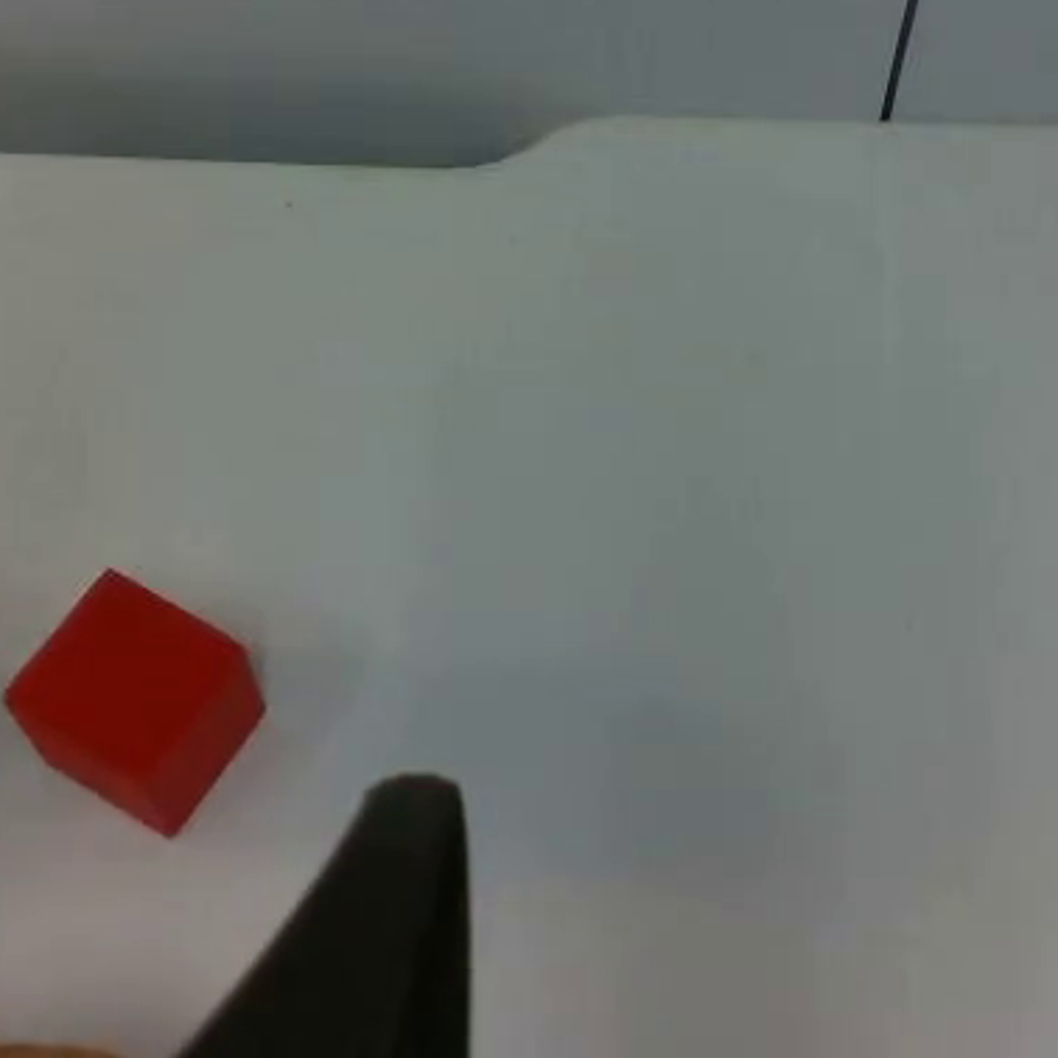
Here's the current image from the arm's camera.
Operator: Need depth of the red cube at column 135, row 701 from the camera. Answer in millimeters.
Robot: 469 millimeters
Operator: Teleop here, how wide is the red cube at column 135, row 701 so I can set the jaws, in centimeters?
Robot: 6.2 centimeters
